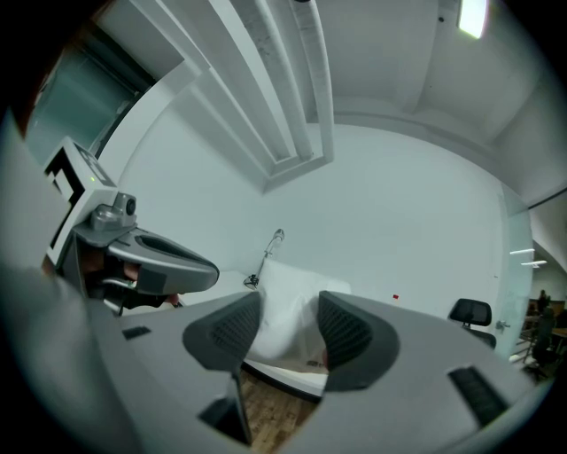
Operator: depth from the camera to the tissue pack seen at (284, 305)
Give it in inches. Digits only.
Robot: 4.2
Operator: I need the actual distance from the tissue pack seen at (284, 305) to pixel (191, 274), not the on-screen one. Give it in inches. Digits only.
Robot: 3.5
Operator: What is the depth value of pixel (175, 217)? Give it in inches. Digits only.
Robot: 22.2
